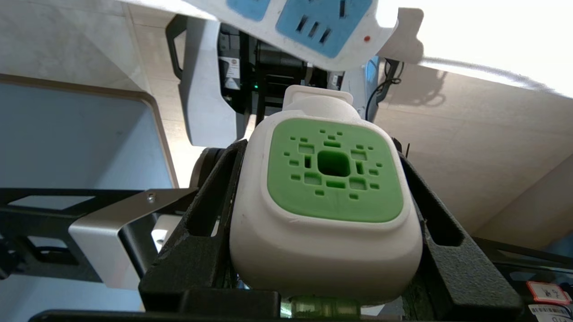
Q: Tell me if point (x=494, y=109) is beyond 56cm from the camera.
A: Yes.
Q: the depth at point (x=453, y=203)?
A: Somewhere near 145.9cm.
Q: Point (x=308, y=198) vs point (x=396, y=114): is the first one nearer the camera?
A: Yes.
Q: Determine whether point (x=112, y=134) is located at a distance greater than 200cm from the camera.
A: No.
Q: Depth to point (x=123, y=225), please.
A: Estimated at 28.7cm.
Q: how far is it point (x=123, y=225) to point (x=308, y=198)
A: Roughly 27.4cm in a straight line.
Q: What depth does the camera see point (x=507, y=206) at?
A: 145.9cm.
